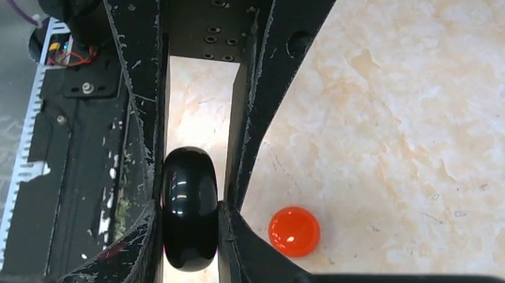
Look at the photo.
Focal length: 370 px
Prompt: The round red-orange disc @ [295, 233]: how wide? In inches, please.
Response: around 1.9 inches

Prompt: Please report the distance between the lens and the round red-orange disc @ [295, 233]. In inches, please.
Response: around 13.7 inches

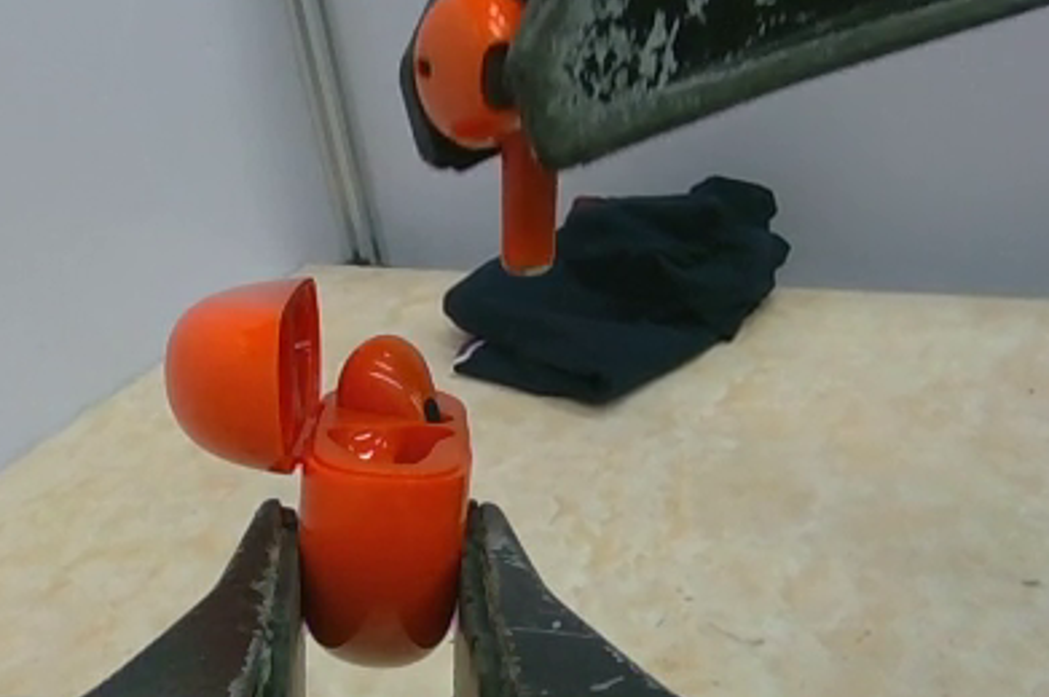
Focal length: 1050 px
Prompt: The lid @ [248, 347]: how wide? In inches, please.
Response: around 0.7 inches

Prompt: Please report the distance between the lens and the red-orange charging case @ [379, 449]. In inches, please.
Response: around 4.7 inches

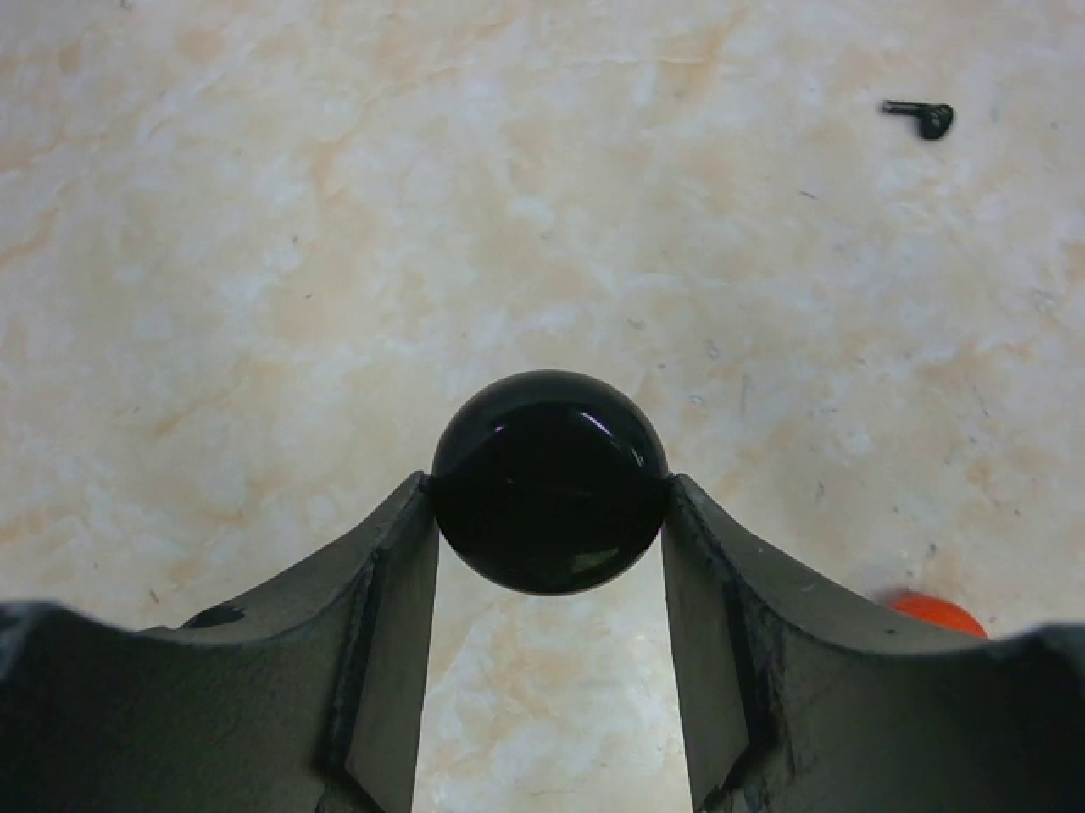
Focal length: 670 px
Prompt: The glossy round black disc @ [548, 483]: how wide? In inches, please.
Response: around 1.8 inches

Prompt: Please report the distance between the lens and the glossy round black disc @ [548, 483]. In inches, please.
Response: around 5.0 inches

